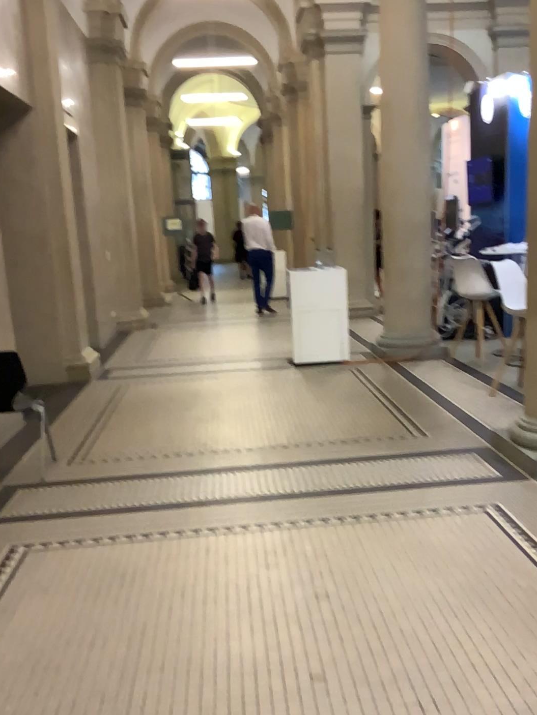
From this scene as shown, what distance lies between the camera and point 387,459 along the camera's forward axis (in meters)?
4.86

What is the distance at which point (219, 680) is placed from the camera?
264 centimetres

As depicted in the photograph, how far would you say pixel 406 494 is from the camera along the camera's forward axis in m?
4.37

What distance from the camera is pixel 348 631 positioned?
292cm

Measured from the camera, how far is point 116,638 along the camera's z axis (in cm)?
297

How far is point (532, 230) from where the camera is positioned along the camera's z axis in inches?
176

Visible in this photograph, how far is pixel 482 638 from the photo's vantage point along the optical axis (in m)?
2.79

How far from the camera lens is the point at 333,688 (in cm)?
255

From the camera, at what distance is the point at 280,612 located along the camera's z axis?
10.2 ft
